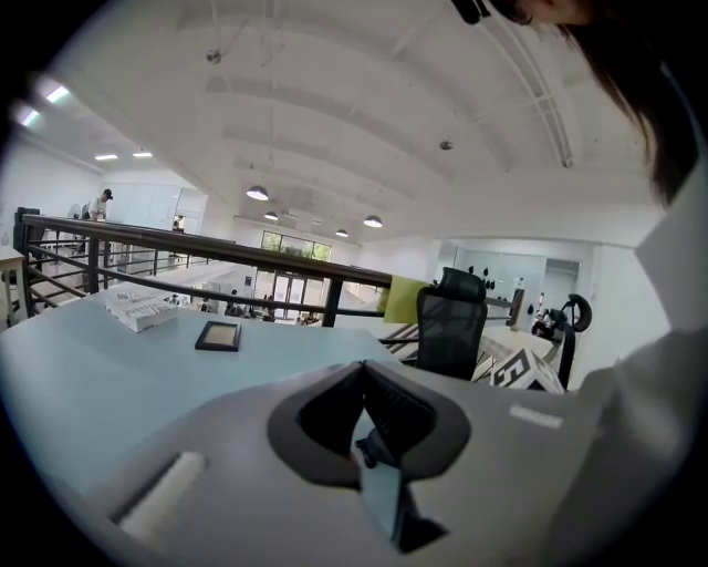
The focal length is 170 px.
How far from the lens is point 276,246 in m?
6.328

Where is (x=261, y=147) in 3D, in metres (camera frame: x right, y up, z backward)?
(-2.402, 3.326, -3.214)

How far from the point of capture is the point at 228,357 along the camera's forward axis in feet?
1.085

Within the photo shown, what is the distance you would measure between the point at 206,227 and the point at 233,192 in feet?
5.419

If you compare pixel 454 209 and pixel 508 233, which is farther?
pixel 454 209

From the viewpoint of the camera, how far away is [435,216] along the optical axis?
13.187 ft

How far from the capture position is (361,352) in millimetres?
543

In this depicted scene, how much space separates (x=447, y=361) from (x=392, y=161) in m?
4.156

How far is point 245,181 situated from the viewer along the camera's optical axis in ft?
14.722

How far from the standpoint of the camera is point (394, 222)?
5448mm

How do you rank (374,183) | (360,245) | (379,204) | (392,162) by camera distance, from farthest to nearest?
(360,245) > (379,204) > (374,183) > (392,162)

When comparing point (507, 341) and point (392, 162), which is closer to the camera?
point (507, 341)

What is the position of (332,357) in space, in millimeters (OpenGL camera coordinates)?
(-74, -234, -476)

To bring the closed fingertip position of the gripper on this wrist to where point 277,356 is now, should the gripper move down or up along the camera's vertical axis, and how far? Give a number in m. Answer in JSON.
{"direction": "down", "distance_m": 0.154}

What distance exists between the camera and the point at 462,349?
33.46 inches

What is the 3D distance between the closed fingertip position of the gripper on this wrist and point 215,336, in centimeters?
49.3

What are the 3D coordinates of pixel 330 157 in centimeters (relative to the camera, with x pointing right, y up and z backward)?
(-67.5, 307.1, -363.2)

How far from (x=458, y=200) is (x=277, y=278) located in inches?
277.00

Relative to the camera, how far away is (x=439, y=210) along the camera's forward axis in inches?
153.20

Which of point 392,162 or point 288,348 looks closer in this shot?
point 288,348

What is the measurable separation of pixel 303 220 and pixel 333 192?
2001 mm

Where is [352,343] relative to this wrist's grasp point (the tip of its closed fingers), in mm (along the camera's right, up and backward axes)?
(-25, -185, -486)

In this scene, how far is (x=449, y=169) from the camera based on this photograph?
3.100m

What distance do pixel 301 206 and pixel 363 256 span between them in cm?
319.5

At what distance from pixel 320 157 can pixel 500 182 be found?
161.78 inches

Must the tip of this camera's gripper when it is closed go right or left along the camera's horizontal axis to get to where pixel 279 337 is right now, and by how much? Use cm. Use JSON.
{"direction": "left", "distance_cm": 26.3}

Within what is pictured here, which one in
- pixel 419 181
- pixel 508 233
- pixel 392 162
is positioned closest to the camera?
pixel 508 233
